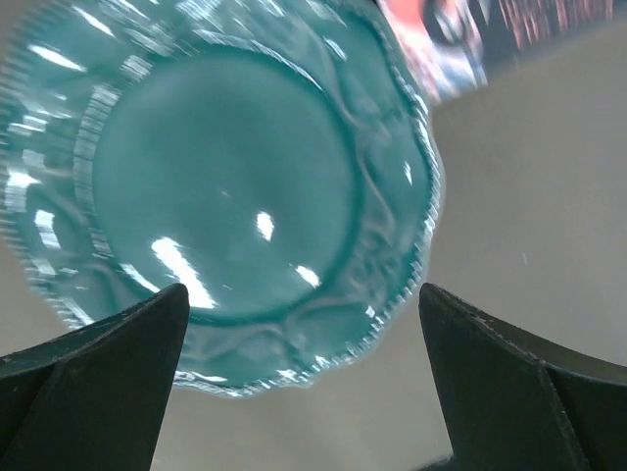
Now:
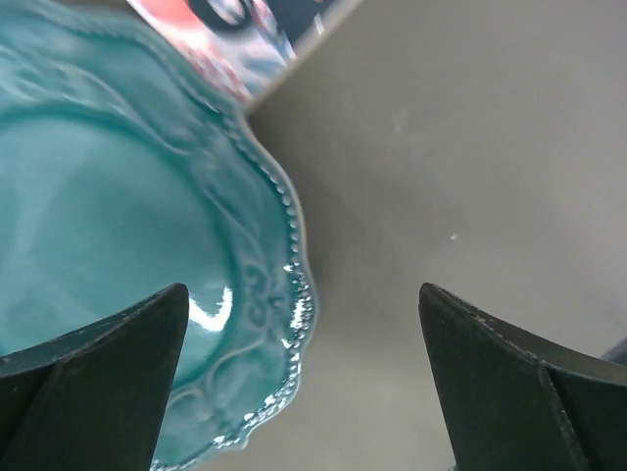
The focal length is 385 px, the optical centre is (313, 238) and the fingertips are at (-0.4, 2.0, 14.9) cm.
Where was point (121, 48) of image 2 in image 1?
[356, 26]
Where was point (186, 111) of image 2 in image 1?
[383, 90]
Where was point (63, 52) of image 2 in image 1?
[304, 11]
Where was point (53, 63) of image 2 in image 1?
[290, 16]
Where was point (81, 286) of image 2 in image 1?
[215, 206]
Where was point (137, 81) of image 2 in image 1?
[354, 55]
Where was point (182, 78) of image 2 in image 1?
[395, 66]
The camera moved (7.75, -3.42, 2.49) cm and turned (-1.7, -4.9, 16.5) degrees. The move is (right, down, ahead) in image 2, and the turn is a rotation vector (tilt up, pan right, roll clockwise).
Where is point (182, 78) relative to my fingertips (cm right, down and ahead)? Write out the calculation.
Same point in image 1: (395, 66)
Lens distortion: small
Corrected for the turn = (395, 66) rotated by (1.7, 4.9, -16.5) degrees = (375, 28)
Disparity in x = 375 − 182 = 193 px
Pixels from centre = 375 − 313 = 62 px
Depth = (focal length × move right − pixels from centre × move ahead) ÷ disparity = (385 × 7.75 − 62 × 2.49) ÷ 193 = (2983.75 − 154.38) ÷ 193 = 2829.37 ÷ 193 = 14.7 cm
Right of the camera = (x − centre x) × depth ÷ focal length = (182 − 313) × 14.7 ÷ 385 = -5.0 cm
Down from the camera = (y − centre y) × depth ÷ focal length = (78 − 238) × 14.7 ÷ 385 = -6.1 cm
From the fingertips = (right, down, depth) − fingertips = (-5.0, -6.1, 14.7) − (-0.4, 2.0, 14.9) = (-4.6, -8.1, -0.2) cm
Would the fingertips close on that exact spot? no
